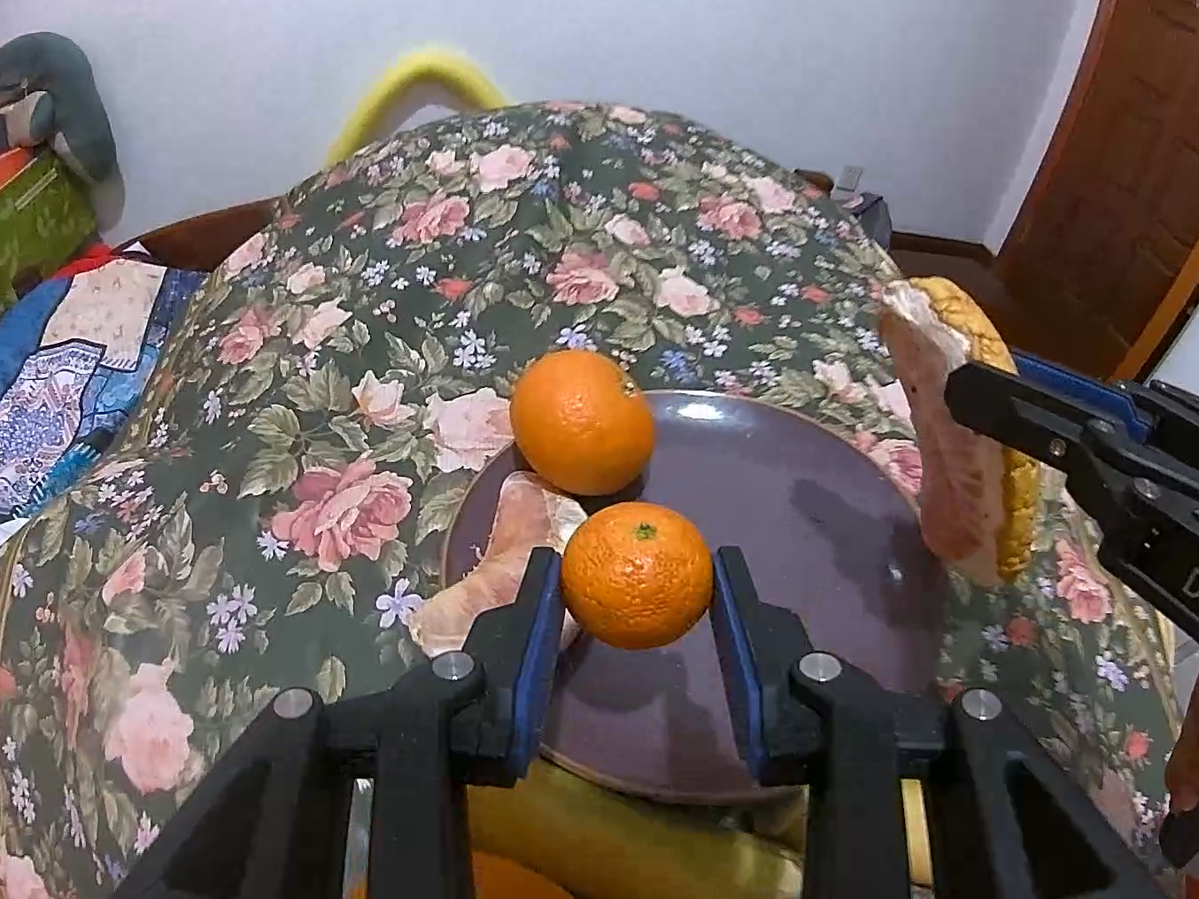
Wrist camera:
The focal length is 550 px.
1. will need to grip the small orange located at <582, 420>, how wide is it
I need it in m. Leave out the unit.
0.061
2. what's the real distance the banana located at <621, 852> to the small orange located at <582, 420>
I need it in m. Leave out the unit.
0.148
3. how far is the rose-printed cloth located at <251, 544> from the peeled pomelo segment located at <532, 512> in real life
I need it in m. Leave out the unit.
0.120
